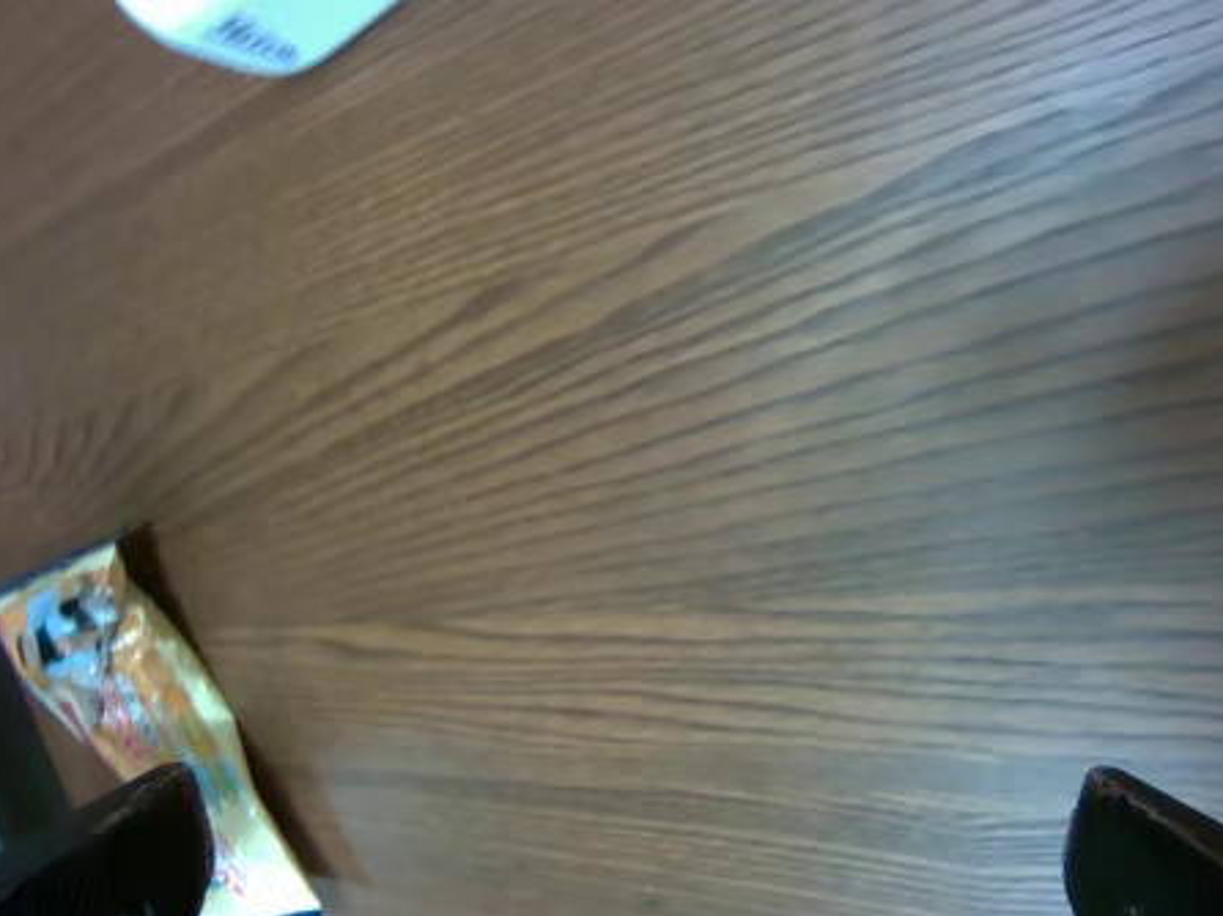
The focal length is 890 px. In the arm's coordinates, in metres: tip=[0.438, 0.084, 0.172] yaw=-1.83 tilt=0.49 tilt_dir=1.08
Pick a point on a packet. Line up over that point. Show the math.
Packet: pixel (149, 728)
Spot straight below the gripper: (935, 438)
Gap right in the picture ≈ -0.347 m
Gap up in the picture ≈ -0.185 m
Picture right, in the arm's axes = (cos(yaw), sin(yaw)) = (cos(-1.83), sin(-1.83)) = (-0.256, -0.967)
Picture up, in the arm's axes = (-sin(yaw), cos(yaw)) = (0.967, -0.256)
Move = gap right * picture right + gap up * picture up = -0.347 * (-0.256, -0.967) + (-0.185) * (0.967, -0.256) = (-0.090, 0.383) m
New position = tip + move = (0.438, 0.084) + (-0.090, 0.383) = (0.348, 0.467) m
Length of the move = sqrt((-0.090)^2 + 0.383^2) = 0.393 m
Lined up to begin with (within 0.02 m)? 0.393 >= 0.02, so no
